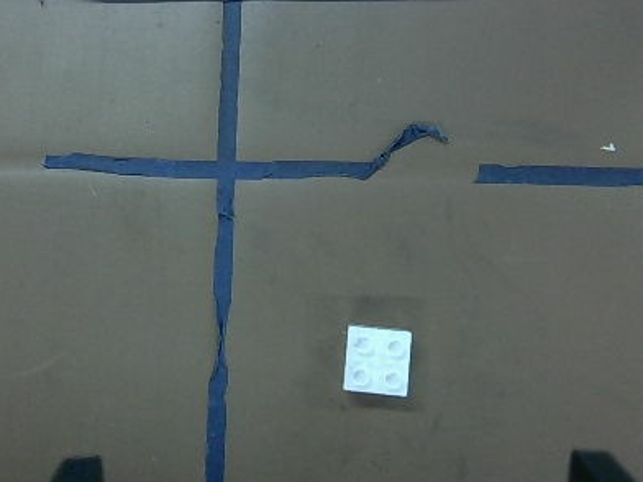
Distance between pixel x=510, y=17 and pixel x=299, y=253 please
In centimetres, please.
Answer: 17.2 centimeters.
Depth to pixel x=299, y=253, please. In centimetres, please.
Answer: 41.1 centimeters.
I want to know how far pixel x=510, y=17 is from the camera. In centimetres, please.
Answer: 41.5 centimeters.
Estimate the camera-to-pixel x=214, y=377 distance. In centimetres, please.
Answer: 40.8 centimeters.
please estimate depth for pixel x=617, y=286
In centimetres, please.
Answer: 40.7 centimeters.
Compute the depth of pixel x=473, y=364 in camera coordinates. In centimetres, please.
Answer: 40.6 centimeters.
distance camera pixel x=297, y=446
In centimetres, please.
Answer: 40.6 centimeters.
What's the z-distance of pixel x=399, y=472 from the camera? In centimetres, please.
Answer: 40.4 centimeters.
